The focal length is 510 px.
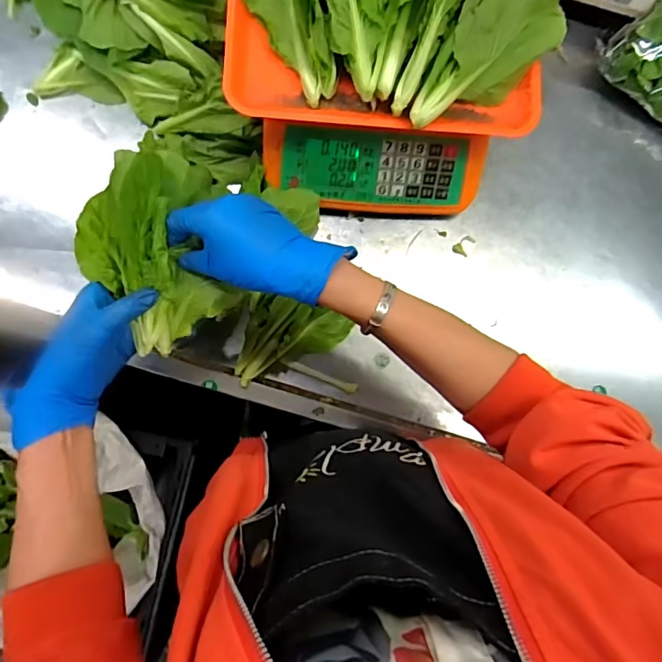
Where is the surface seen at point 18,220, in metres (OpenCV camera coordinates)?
(-0.344, -0.123, 0.569)

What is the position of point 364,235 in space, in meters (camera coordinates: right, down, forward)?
(0.040, -0.112, 0.582)

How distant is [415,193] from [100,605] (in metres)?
0.467

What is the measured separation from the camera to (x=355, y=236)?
58.1cm

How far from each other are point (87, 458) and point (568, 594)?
0.367 meters

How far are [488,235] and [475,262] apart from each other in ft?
0.124

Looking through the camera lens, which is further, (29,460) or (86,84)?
(86,84)

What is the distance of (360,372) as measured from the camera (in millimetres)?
571

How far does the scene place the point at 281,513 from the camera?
0.991 feet

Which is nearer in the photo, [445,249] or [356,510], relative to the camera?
[356,510]

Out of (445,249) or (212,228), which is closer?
(212,228)

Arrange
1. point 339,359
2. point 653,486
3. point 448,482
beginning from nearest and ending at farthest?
point 653,486
point 448,482
point 339,359

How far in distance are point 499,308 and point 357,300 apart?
275 mm

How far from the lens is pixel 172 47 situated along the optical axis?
54.2 centimetres

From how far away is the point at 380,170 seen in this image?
53.1cm

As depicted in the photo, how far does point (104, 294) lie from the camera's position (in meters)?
0.430

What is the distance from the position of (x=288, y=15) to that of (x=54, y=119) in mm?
303

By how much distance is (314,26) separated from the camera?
1.407 feet

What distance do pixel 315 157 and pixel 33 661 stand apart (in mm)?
468

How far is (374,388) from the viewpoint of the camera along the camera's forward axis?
57.1 cm

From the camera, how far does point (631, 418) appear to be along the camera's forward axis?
13.04 inches

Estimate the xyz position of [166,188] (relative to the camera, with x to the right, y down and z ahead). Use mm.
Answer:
(-141, -123, 437)

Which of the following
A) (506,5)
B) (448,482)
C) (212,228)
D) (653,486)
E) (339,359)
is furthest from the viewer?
(339,359)
